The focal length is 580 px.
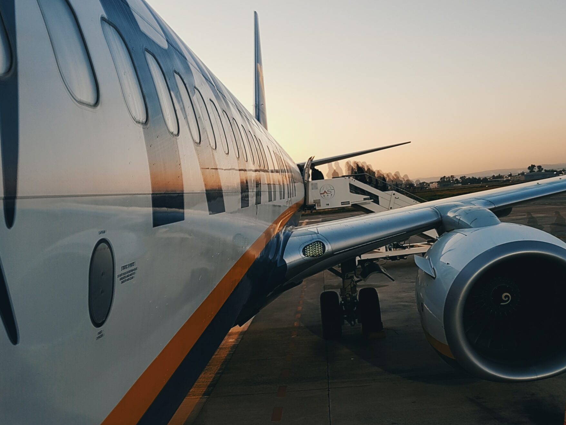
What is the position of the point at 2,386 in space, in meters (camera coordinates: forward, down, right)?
(1.41, 0.43, -0.69)

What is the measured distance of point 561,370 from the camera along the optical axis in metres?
5.80

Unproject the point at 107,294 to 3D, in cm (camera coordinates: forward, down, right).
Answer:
(210, 30, -64)

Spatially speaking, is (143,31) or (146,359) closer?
(146,359)

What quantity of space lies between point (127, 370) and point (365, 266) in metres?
10.5

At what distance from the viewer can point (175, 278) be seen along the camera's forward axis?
9.90 ft

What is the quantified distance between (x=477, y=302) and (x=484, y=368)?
897mm

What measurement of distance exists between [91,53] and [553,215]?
39.6m

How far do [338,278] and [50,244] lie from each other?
56.4 feet

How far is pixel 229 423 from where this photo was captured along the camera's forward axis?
6.72 metres

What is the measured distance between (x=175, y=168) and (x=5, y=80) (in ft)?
5.41

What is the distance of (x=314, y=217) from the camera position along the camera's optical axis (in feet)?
182

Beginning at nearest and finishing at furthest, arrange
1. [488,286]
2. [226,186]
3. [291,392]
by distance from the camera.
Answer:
[226,186], [488,286], [291,392]

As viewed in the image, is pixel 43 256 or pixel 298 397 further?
pixel 298 397

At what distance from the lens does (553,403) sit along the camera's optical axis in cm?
671

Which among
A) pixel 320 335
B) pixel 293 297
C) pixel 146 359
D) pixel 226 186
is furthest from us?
pixel 293 297

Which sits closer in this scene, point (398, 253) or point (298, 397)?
point (298, 397)

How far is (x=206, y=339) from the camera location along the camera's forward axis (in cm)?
381

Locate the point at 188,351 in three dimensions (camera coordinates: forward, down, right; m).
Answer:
(3.30, 0.80, -0.54)

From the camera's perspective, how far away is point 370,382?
25.8ft

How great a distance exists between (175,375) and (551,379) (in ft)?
20.5

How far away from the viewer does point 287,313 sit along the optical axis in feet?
44.0

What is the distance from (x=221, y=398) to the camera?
7659 millimetres
